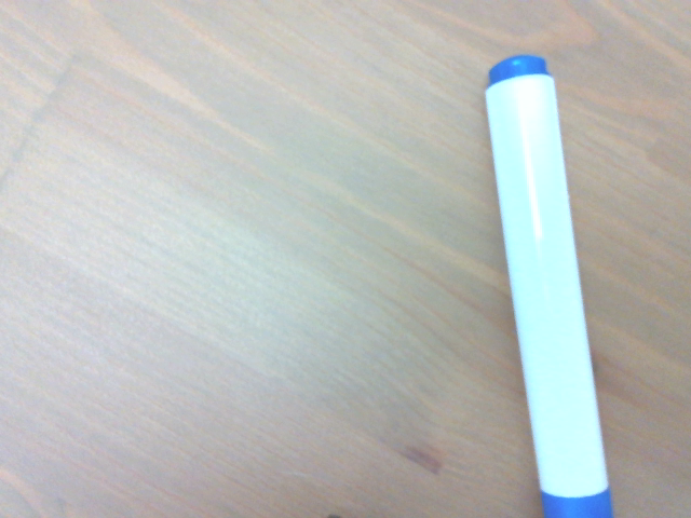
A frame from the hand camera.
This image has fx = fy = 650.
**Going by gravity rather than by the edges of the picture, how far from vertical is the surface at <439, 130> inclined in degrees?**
90

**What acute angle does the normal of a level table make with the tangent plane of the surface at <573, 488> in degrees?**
69

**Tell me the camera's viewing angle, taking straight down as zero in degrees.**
4

